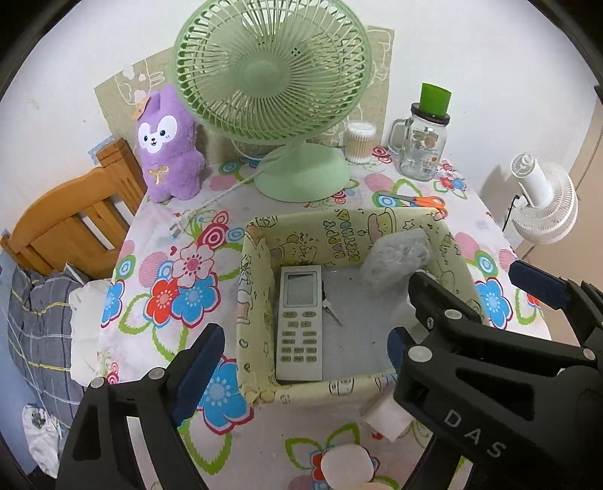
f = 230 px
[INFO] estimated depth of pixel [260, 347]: 6.5in
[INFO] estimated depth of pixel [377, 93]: 14.2in
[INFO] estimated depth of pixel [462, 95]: 13.5in
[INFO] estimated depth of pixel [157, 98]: 10.8in
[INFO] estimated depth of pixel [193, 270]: 11.8in
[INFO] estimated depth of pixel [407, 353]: 2.4in
